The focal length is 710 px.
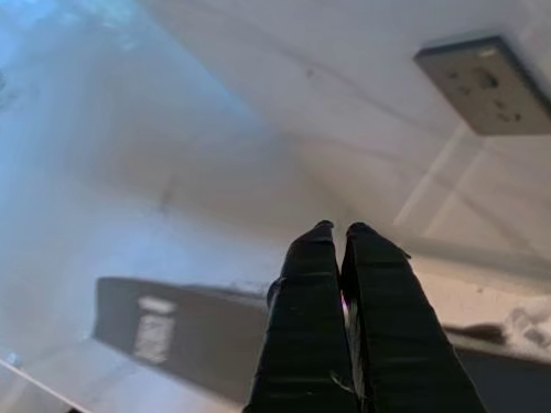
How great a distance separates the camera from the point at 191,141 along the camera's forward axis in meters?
0.884

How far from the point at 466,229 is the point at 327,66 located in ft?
0.812

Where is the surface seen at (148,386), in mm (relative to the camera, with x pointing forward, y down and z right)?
(850, 220, -157)

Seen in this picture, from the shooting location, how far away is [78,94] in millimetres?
829

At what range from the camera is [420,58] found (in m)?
0.565

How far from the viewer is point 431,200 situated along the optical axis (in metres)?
0.776

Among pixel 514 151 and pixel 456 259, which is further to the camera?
pixel 456 259

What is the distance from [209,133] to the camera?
0.893 metres

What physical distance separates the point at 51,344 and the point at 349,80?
0.447m

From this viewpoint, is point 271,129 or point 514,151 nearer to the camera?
point 514,151

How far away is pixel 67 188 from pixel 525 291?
531 mm

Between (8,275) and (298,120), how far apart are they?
370 millimetres

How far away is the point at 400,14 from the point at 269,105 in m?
0.326

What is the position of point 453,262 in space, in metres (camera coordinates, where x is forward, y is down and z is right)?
(0.895, 0.073, 0.225)

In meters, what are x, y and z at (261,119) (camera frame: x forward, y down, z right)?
(0.908, -0.107, -0.018)

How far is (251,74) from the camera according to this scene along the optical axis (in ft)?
2.649

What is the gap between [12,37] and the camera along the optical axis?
801 millimetres

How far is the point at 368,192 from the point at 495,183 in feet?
0.793

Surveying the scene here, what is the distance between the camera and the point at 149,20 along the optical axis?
861mm

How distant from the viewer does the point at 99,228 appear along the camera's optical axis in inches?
32.91
